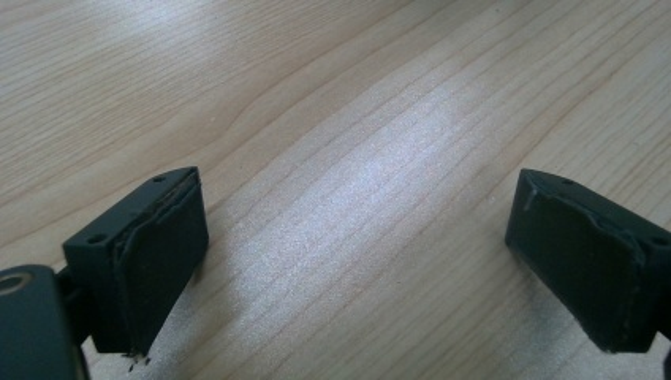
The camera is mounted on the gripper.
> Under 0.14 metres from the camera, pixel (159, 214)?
Yes.
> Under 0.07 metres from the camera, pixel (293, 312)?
No.
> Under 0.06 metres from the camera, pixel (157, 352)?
No.
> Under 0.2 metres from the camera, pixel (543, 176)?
Yes.
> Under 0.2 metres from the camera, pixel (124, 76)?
Yes.
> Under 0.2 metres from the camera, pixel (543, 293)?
Yes.
